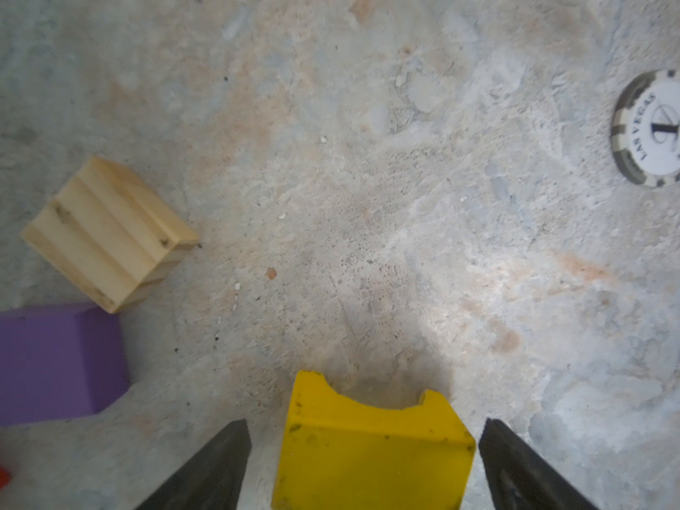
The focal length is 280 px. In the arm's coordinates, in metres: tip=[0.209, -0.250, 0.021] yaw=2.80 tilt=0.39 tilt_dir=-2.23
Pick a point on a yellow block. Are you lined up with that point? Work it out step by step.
Yellow block: pixel (366, 457)
Going straight down, the gripper lands at: (363, 437)
Offset right in the image ≈ 0.000 m
Offset up in the image ≈ 0.001 m
Image right, in the arm's axes = (cos(yaw), sin(yaw)) = (cos(2.80), sin(2.80)) = (-0.942, 0.335)
Image up, in the arm's axes = (-sin(yaw), cos(yaw)) = (-0.335, -0.942)
Move = offset right × image right + offset up × image up = 0.000 × (-0.942, 0.335) + 0.001 × (-0.335, -0.942) = (0.000, -0.001) m
Goal = tip + move = (0.209, -0.250) + (0.000, -0.001) = (0.209, -0.251) m
Distance to move = √(0.000² + (-0.001)²) = 0.001 m
Lined up (within 0.02 m)? 0.001 < 0.02, so yes
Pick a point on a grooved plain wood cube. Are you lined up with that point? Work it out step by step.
Grooved plain wood cube: pixel (106, 230)
Going straight down, the gripper lands at: (363, 437)
Offset right in the image ≈ -0.072 m
Offset up in the image ≈ 0.062 m
Image right, in the arm's axes = (cos(yaw), sin(yaw)) = (cos(2.80), sin(2.80)) = (-0.942, 0.335)
Image up, in the arm's axes = (-sin(yaw), cos(yaw)) = (-0.335, -0.942)
Move = offset right × image right + offset up × image up = -0.072 × (-0.942, 0.335) + 0.062 × (-0.335, -0.942) = (0.047, -0.083) m
Goal = tip + move = (0.209, -0.250) + (0.047, -0.083) = (0.256, -0.333) m
Distance to move = √(0.047² + (-0.083)²) = 0.095 m
Lined up (within 0.02 m)? 0.095 ≥ 0.02, so no
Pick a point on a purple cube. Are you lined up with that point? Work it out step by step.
Purple cube: pixel (52, 364)
Going straight down, the gripper lands at: (363, 437)
Offset right in the image ≈ -0.089 m
Offset up in the image ≈ 0.028 m
Image right, in the arm's axes = (cos(yaw), sin(yaw)) = (cos(2.80), sin(2.80)) = (-0.942, 0.335)
Image up, in the arm's axes = (-sin(yaw), cos(yaw)) = (-0.335, -0.942)
Move = offset right × image right + offset up × image up = -0.089 × (-0.942, 0.335) + 0.028 × (-0.335, -0.942) = (0.074, -0.056) m
Goal = tip + move = (0.209, -0.250) + (0.074, -0.056) = (0.283, -0.306) m
Distance to move = √(0.074² + (-0.056)²) = 0.093 m
Lined up (within 0.02 m)? 0.093 ≥ 0.02, so no
